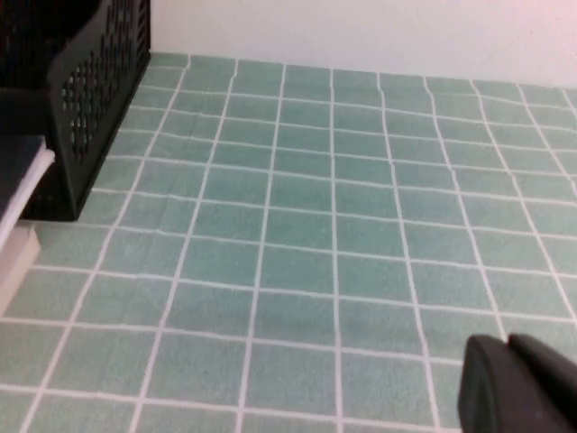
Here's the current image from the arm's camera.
[request] If you measured from the camera, would the point at (508, 312) or the point at (540, 69) be closer?
[reply] point at (508, 312)
[request] So is the point at (309, 175) further from the camera than 90 cm, would you say?
[reply] nope
[request] How far do you reckon the point at (540, 69) is from the point at (31, 104)? In centimeters, please.
[reply] 49.8
[request] How far away does the point at (31, 104) sit from the point where this was shot? In centimeters, please.
[reply] 30.5
[request] The point at (314, 175) is how far from the point at (309, 175)? In centimeters, please.
[reply] 0.4
[request] Need to know the nearer one: the point at (336, 342) or the point at (314, 175).
[reply] point at (336, 342)
[request] Estimate the camera's range to the point at (72, 83). In centimeters, please.
[reply] 33.6
